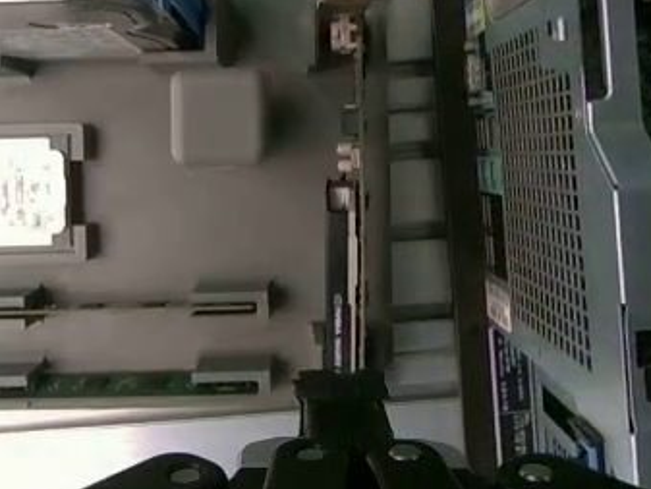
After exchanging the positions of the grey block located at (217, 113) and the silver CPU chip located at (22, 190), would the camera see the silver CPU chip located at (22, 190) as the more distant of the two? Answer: no
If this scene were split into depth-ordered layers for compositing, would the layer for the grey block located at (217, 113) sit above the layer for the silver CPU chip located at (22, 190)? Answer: yes
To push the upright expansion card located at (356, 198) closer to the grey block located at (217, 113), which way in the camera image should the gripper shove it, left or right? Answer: left
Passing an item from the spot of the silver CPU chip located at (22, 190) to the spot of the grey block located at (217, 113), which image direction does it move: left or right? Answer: right
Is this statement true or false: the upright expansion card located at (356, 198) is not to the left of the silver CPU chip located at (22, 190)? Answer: true
